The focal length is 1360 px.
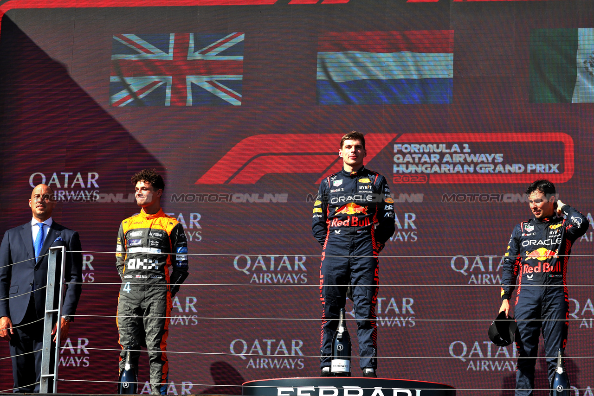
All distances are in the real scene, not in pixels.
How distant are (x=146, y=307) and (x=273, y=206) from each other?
2855 mm

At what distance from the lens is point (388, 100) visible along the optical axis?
34.9 ft

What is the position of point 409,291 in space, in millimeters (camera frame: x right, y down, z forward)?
(833, 698, 10133)

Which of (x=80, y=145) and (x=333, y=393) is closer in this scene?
(x=333, y=393)

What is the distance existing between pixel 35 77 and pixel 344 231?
4.51 meters

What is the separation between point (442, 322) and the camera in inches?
389

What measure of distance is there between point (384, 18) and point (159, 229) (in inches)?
140

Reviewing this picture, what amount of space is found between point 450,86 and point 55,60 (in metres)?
3.30

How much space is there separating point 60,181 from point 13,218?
1.56 feet

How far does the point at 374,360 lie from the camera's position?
714cm

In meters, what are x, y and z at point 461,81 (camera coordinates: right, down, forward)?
(1.27, -0.90, 10.56)

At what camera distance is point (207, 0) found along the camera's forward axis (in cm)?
1123

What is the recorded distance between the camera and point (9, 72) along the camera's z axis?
37.2 ft

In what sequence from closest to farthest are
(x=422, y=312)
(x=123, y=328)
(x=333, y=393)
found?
(x=333, y=393), (x=123, y=328), (x=422, y=312)

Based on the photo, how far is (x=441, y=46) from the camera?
10656mm

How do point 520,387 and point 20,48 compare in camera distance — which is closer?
point 520,387

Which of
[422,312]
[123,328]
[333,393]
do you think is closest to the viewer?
[333,393]

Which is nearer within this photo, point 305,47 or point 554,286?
point 554,286

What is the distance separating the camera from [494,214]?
33.3ft

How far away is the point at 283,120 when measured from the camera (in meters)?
10.8

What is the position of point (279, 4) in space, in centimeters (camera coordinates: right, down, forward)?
(-15, -157, 1109)

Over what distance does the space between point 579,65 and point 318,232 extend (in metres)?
3.36

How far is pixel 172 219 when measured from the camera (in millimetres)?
8242
